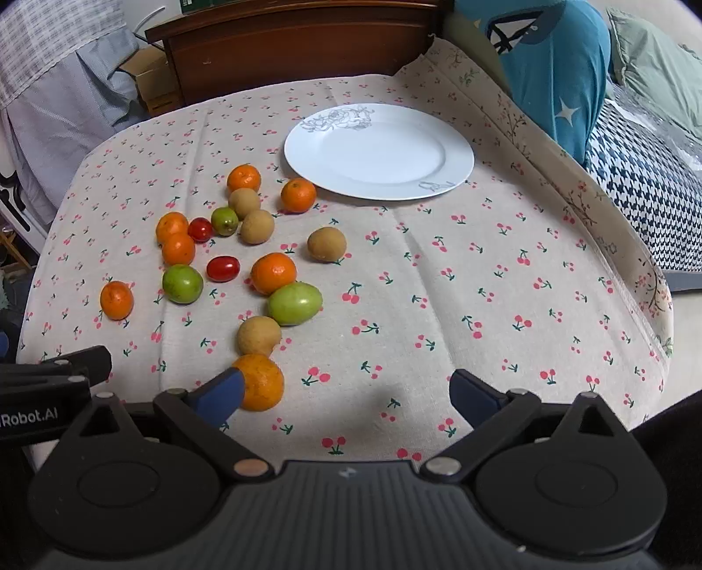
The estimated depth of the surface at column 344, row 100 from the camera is 16.1 in.
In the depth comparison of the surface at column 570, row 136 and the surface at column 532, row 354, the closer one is the surface at column 532, row 354.
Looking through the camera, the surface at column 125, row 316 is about 8.8 in away.
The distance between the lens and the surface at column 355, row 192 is 10.9 in.
